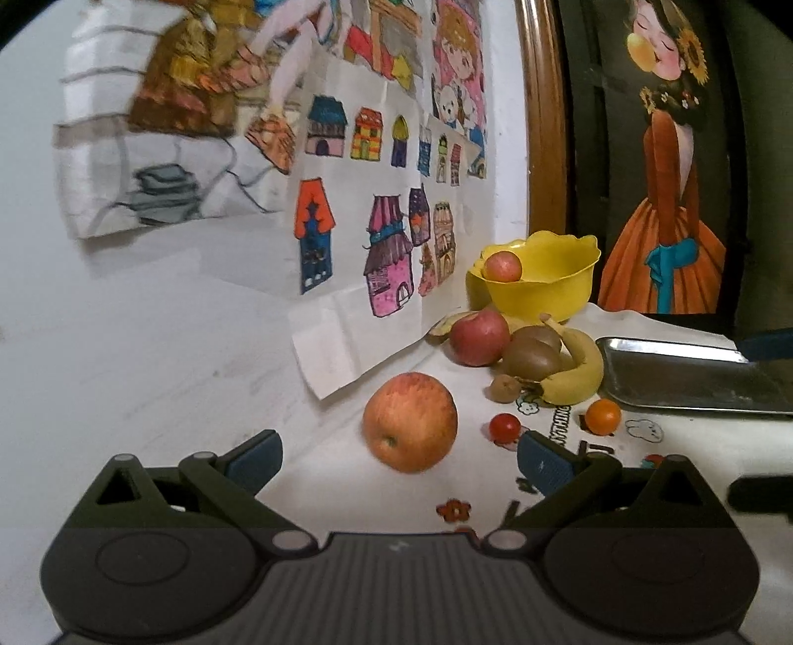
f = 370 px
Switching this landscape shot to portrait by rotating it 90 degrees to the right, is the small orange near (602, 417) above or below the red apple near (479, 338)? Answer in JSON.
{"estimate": "below"}
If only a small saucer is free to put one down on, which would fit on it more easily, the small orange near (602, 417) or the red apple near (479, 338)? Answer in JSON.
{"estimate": "the small orange"}
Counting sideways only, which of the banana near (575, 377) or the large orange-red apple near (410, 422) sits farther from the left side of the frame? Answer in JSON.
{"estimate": "the banana"}
